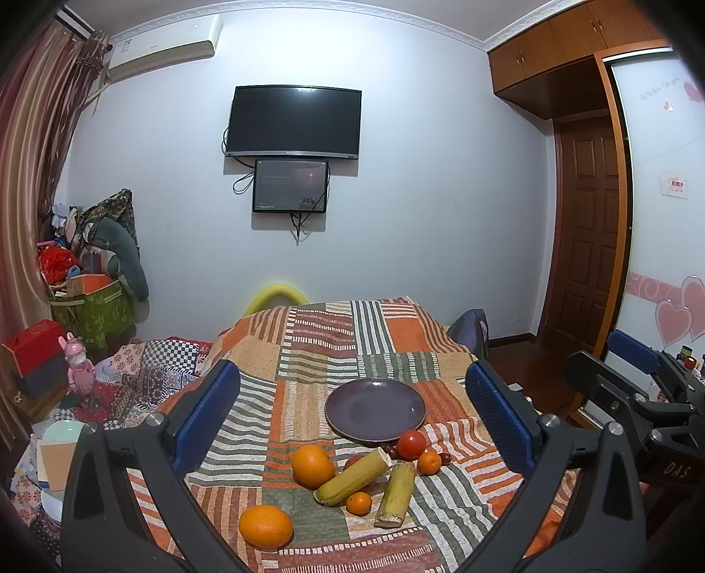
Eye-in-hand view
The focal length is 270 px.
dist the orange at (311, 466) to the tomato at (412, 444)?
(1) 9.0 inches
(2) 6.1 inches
(2)
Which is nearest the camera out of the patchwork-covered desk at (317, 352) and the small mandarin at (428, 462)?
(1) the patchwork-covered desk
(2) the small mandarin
(2)
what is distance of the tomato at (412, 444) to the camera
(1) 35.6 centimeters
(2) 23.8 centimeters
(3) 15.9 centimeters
(1)
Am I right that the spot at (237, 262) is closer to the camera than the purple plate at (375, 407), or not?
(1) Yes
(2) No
(2)
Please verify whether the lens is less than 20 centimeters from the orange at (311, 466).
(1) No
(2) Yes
(1)
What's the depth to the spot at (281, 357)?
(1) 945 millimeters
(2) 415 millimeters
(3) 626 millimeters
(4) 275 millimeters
(3)
